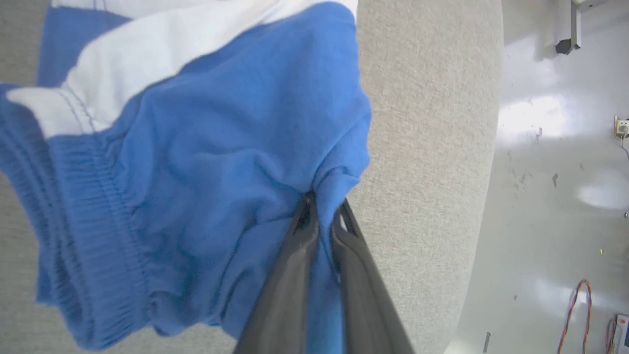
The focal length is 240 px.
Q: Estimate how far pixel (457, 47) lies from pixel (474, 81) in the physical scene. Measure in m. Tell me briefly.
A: Around 0.035 m.
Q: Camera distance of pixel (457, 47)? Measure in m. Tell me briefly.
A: Somewhere near 0.211 m.
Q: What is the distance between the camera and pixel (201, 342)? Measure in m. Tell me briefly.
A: Close to 0.135 m.
